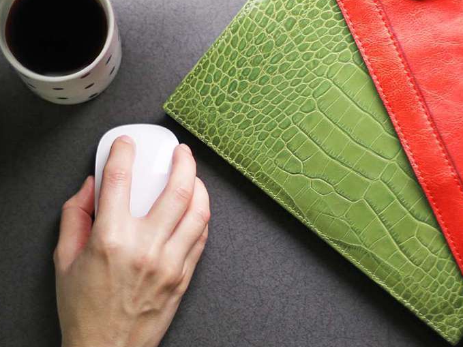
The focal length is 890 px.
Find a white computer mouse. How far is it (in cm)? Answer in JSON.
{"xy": [144, 163], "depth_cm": 60.8}
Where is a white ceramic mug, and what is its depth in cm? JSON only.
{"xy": [41, 82], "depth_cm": 54.3}
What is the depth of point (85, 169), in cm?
63.7
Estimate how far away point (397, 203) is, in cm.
59.2
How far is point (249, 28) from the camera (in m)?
0.608
